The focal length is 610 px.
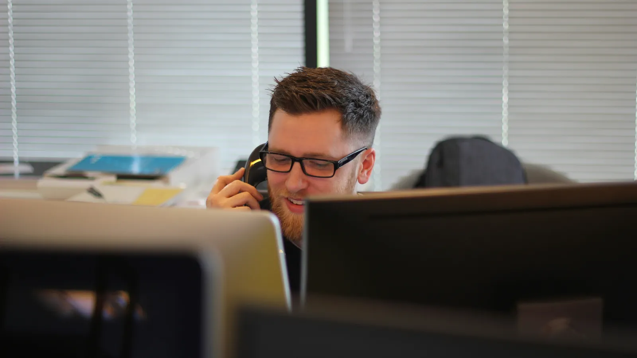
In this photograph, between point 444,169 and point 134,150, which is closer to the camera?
point 444,169

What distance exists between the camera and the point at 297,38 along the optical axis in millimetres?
2977

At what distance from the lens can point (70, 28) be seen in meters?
3.03

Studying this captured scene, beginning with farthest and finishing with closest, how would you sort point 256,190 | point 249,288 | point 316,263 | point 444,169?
point 444,169, point 256,190, point 316,263, point 249,288

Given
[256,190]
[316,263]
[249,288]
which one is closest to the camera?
[249,288]

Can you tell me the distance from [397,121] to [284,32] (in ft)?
2.34

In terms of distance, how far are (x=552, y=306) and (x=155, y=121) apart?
8.28ft

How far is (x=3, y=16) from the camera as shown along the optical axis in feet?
10.0

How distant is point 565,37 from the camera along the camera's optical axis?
9.54 feet

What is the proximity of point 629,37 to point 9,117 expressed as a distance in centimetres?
311

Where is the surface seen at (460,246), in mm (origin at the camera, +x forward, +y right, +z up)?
(853, 199, -94)

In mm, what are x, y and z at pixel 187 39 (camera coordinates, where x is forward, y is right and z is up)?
(3000, -646, 689)

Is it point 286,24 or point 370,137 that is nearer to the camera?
point 370,137

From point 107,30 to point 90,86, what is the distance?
296mm

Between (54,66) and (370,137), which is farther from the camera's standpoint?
(54,66)

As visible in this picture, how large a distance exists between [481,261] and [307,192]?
2.46 feet

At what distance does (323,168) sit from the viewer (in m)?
1.55

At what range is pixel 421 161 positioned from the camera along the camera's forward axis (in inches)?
119

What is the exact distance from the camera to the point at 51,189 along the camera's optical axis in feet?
7.90

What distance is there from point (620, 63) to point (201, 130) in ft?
6.80

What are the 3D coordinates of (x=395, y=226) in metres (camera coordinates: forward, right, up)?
(0.83, 0.11, -0.07)

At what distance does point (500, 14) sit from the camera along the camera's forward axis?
2916 mm

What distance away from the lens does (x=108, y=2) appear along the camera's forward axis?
119 inches
